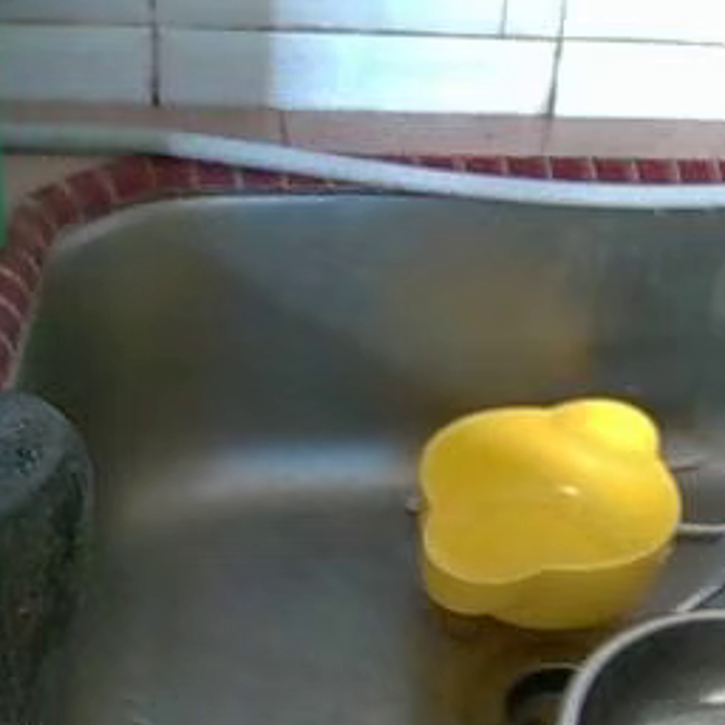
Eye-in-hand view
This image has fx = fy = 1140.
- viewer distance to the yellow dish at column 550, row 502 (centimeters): 47.6
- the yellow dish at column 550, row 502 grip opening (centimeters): 10.4
